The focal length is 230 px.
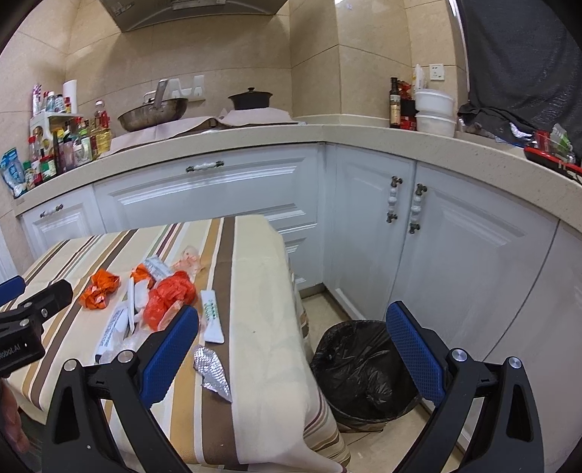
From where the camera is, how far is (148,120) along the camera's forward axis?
0.670 meters

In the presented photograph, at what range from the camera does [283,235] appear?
88.6 centimetres

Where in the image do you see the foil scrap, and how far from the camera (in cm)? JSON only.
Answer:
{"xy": [211, 371], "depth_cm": 19.2}

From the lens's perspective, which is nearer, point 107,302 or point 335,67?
point 107,302

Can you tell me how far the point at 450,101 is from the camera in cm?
63.1

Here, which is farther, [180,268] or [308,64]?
[308,64]

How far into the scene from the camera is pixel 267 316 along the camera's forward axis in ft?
0.913

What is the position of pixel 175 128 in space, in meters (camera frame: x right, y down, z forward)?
(-0.383, -0.362, 0.641)

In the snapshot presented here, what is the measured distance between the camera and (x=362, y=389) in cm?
44.4

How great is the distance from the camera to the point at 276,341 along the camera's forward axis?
24.3 centimetres

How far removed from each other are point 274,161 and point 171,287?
0.581m

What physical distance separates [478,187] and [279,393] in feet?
1.471

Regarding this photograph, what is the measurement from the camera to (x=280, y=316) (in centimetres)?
27.8

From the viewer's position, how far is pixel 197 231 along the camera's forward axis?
51.0 cm

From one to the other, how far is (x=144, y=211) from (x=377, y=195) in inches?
27.85

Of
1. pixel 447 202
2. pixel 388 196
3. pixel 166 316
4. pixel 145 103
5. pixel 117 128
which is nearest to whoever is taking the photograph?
pixel 166 316

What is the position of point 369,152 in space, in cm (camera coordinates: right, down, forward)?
(21.4, -23.3, 58.5)

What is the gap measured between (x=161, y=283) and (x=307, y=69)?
114.8 centimetres

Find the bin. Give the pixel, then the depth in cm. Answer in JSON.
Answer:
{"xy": [358, 369], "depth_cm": 48.9}
